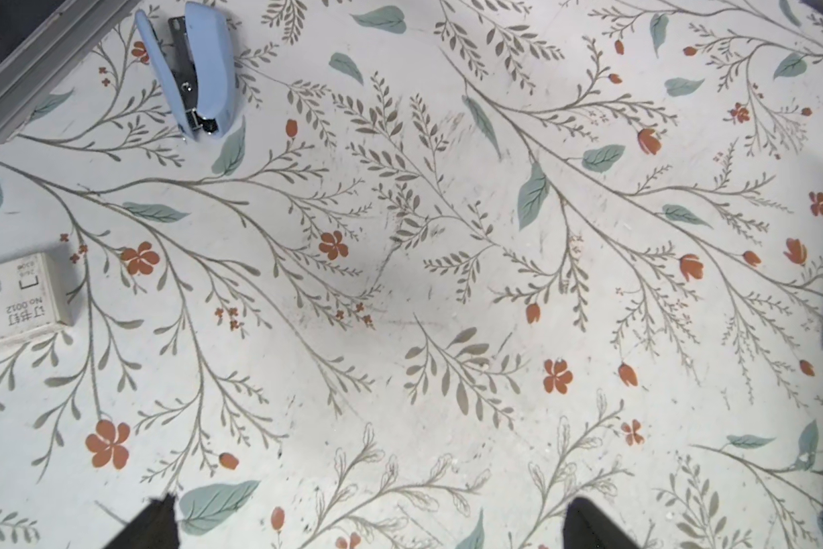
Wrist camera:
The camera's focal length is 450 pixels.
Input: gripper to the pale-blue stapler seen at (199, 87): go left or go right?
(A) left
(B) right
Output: (A)
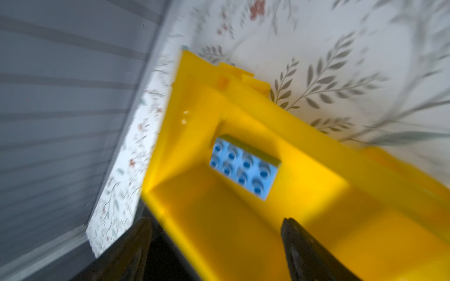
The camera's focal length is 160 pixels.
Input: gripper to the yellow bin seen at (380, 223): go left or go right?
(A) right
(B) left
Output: (A)
